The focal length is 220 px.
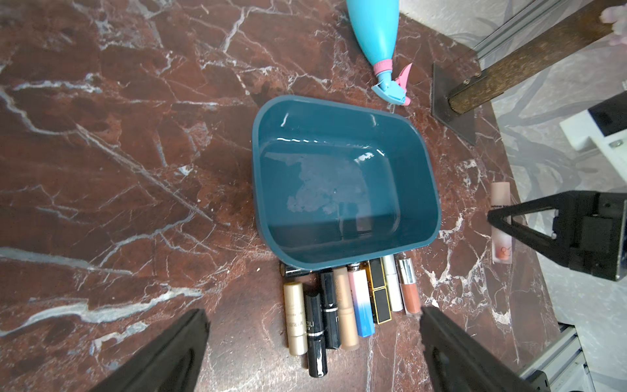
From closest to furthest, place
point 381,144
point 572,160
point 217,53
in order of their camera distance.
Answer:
point 217,53 < point 381,144 < point 572,160

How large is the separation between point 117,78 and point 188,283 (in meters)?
0.203

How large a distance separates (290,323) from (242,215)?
0.390 feet

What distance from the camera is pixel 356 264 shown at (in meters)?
0.280

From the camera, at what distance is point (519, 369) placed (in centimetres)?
40.2

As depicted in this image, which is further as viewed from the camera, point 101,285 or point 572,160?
point 572,160

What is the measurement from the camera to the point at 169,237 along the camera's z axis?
0.210 m

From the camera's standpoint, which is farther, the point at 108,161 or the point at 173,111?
the point at 173,111

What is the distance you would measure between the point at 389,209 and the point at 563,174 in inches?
21.50

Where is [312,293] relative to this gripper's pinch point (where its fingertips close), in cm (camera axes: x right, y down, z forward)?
(0.1, 5.5, 15.7)

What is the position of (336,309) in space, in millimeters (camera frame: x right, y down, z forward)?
(28, 123, 251)

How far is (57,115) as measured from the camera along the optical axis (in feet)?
0.633

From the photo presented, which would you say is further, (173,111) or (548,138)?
(548,138)

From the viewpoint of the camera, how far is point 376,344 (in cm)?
28.5

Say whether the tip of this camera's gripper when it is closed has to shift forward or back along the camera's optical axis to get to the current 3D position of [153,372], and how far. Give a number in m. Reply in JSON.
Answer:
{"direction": "back", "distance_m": 0.030}

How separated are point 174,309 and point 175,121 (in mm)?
176

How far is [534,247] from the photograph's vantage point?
224mm

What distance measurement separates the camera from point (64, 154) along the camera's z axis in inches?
7.44

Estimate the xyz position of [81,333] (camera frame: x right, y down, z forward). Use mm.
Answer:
(-179, 101, 170)

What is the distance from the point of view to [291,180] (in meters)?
0.278

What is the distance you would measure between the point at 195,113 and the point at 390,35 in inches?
12.89

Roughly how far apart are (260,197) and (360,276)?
16.5 centimetres

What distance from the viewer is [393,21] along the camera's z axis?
357mm

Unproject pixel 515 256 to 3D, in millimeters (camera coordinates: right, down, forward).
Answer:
(451, 130, 486)

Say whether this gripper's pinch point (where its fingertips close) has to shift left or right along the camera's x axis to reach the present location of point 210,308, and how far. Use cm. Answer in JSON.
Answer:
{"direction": "left", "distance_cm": 9.8}

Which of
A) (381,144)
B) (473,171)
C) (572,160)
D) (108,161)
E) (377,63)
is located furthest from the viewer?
(572,160)

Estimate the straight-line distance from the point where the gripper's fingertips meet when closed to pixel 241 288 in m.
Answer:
0.157
